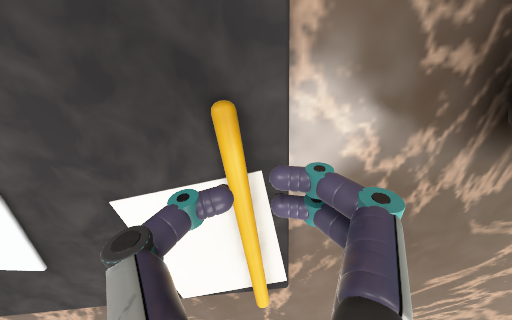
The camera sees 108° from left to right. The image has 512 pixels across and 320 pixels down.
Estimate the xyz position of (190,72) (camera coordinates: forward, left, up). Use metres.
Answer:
(0.157, 0.055, 0.074)

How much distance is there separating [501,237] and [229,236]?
1.459ft

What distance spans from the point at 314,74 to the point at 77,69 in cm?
20.2

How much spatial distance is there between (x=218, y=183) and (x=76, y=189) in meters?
0.157

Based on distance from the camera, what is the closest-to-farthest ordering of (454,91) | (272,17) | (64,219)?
(272,17) < (454,91) < (64,219)

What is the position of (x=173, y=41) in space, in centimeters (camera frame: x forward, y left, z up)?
(14.6, 6.5, 9.3)

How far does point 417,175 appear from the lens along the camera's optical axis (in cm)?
23.7

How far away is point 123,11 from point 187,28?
0.045 m

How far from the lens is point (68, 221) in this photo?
22.7 centimetres

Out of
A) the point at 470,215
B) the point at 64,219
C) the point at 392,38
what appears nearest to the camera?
the point at 392,38

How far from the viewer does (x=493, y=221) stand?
0.287m

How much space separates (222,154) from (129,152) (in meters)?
0.098

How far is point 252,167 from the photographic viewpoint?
0.670ft

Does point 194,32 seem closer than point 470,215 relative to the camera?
Yes

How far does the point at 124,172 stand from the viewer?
0.653 feet

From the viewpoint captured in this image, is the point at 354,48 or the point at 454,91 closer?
the point at 354,48

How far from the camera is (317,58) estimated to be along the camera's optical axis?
6.64 inches

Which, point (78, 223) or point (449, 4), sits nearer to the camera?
point (449, 4)

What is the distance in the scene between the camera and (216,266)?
0.281 meters

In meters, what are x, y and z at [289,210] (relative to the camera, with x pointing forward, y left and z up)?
(0.101, -0.018, -0.027)

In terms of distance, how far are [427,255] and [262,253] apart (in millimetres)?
291

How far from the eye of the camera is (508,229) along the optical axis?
0.298 m

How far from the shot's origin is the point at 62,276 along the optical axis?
10.89 inches
